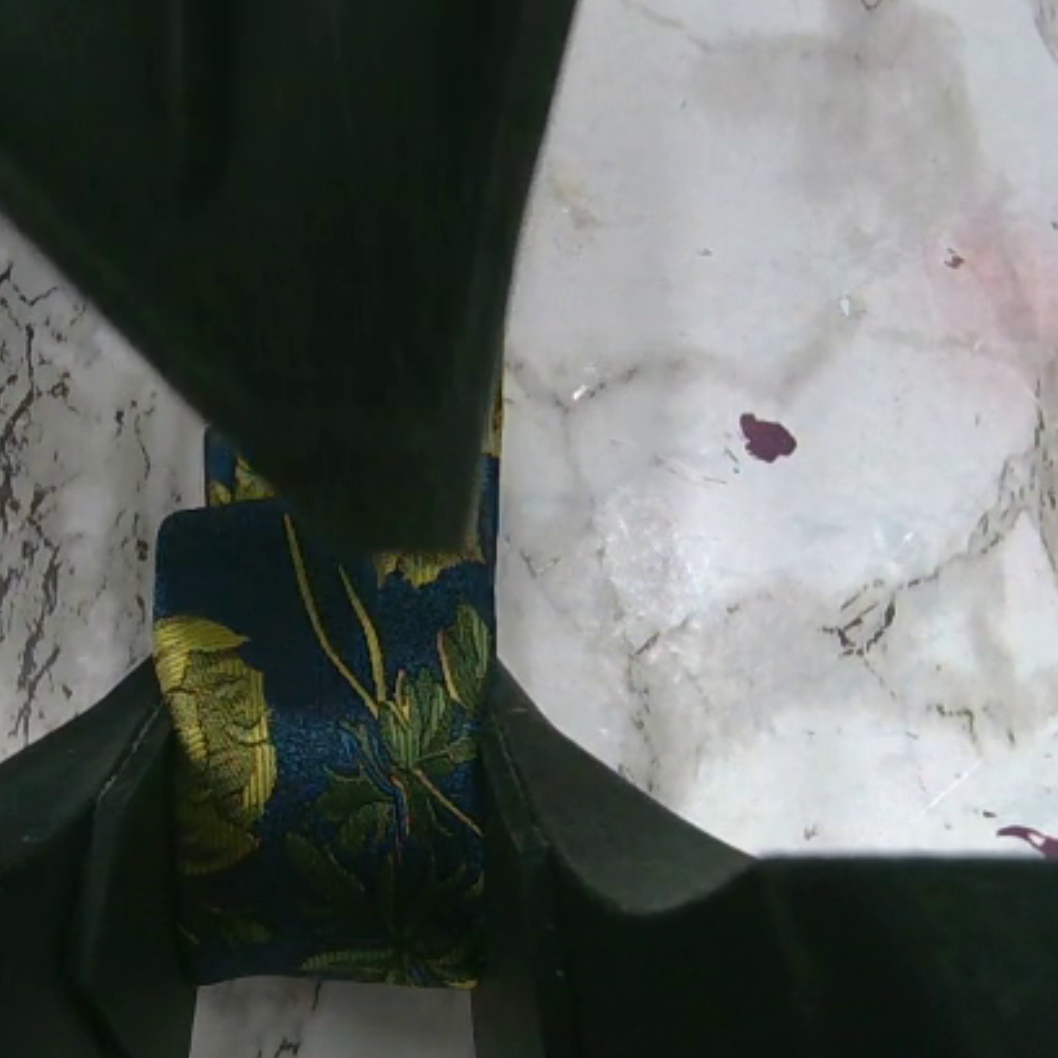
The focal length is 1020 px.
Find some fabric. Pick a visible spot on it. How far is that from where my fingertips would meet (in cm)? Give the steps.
Where the fingertips would meet: at (341, 673), depth ≈ 14.9 cm
Fabric: at (322, 676), depth ≈ 10.6 cm
Ahead = object depth − fingertip depth = 10.6 − 14.9 = -4.3 cm
Right of the fingertips ≈ 0.0 cm
Down from the fingertips ≈ -0.5 cm
Distance = √(ahead² + right² + down²) = √((-4.3)² + 0.0² + (-0.5)²) = 4.3 cm
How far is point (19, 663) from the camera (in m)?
0.152
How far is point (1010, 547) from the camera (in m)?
0.165
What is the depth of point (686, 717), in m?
0.156
